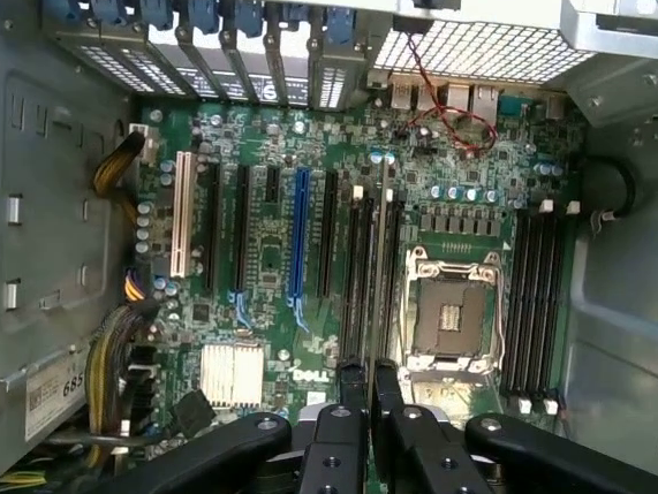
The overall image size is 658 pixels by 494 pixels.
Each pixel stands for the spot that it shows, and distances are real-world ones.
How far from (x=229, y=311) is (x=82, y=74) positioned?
0.175 metres

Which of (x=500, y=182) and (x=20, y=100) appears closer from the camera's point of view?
(x=20, y=100)

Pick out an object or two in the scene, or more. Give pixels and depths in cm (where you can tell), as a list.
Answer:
- ram (377, 267)
- processor socket (452, 311): 33.5 cm
- green motherboard (262, 243): 32.6 cm

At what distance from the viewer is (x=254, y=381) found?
1.070ft

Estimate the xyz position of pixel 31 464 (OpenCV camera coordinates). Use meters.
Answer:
(-0.175, 0.128, 0.264)

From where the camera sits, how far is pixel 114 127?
294mm

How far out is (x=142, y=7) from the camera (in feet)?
0.630

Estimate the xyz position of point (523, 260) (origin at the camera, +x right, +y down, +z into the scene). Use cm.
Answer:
(14.5, 1.0, 33.5)

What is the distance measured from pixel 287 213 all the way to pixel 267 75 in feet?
0.333

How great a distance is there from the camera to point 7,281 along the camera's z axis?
197mm

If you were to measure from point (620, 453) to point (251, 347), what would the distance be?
0.245 m

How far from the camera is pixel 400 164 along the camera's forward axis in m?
0.327

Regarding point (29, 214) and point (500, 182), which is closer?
point (29, 214)

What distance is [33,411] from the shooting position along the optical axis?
0.226m

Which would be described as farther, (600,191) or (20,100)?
(600,191)

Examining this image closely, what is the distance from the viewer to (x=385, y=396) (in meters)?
0.127

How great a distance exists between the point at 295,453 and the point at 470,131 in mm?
284

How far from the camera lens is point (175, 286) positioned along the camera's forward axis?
32.2 centimetres
